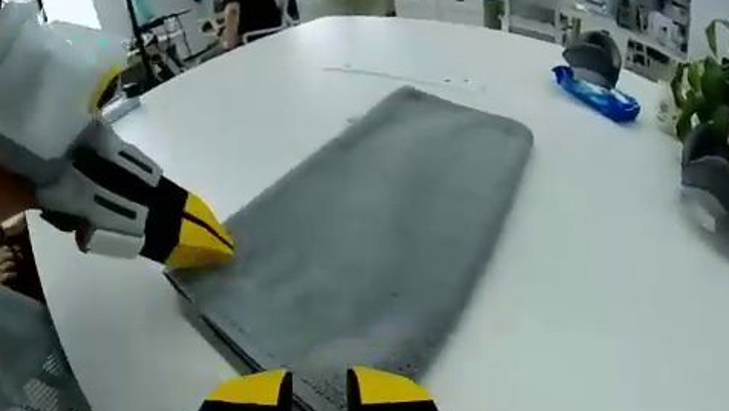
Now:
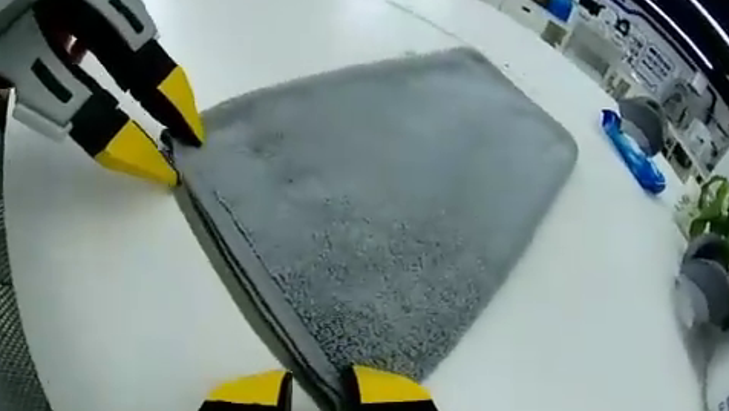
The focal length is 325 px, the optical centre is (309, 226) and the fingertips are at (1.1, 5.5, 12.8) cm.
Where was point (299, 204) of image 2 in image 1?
[284, 302]
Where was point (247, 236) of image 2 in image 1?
[252, 338]
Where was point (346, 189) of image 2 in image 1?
[322, 275]
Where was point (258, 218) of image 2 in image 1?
[253, 321]
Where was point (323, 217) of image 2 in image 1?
[305, 307]
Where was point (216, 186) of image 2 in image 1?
[218, 306]
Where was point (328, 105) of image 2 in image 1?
[292, 206]
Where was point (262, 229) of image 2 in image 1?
[258, 328]
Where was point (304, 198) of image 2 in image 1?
[287, 297]
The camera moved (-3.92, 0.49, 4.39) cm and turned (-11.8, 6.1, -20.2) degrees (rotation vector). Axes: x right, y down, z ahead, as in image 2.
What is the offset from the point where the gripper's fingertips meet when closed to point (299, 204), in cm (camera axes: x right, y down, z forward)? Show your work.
Same point in image 1: (284, 302)
Lens distortion: small
With the camera's turn undone = (284, 302) rotated by (11.8, -6.1, 20.2) degrees = (237, 217)
Parallax in x = 237 − 299 = -62 px
Pixels from centre = 237 − 309 = -72 px
Depth = (focal length × move right − pixels from centre × move ahead) ÷ parallax = (325 × (-3.92) − (-72) × 4.39) ÷ (-62) = (-1274 − (-316.08)) ÷ (-62) = -957.92 ÷ (-62) = 15.5 cm
Right of the camera = (x − centre x) × depth ÷ focal length = (299 − 309) × 15.5 ÷ 325 = -0.5 cm
Down from the camera = (y − centre y) × depth ÷ focal length = (204 − 226) × 15.5 ÷ 325 = -1.0 cm
From the fingertips = (right, down, depth) − fingertips = (-0.5, -1.0, 15.5) − (1.1, 5.5, 12.8) = (-1.6, -6.5, 2.7) cm
Between the fingers? no
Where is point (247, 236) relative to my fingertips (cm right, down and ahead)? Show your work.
Same point in image 1: (252, 338)
Lens distortion: too large to triangulate
Depth ≈ 14.7 cm
Right of the camera = (x − centre x) × depth ÷ focal length = (247 − 309) × 14.7 ÷ 325 = -2.8 cm
Down from the camera = (y − centre y) × depth ÷ focal length = (236 − 226) × 14.7 ÷ 325 = 0.5 cm
From the fingertips = (right, down, depth) − fingertips = (-2.8, 0.5, 14.7) − (1.1, 5.5, 12.8) = (-3.9, -5.0, 1.9) cm
Between the fingers? no
